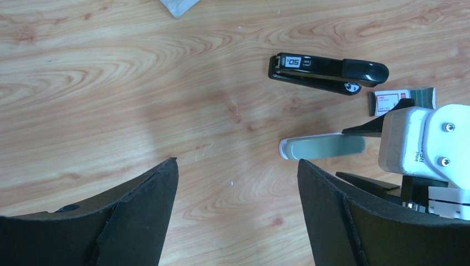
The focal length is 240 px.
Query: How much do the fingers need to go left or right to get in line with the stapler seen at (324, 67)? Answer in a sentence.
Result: The lateral shift required before the jaws line up with the stapler seen at (324, 67) is 11.0 centimetres right.
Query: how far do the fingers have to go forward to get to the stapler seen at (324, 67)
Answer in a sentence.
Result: In the gripper's forward direction, the gap from the tips to the stapler seen at (324, 67) measures 18.0 centimetres.
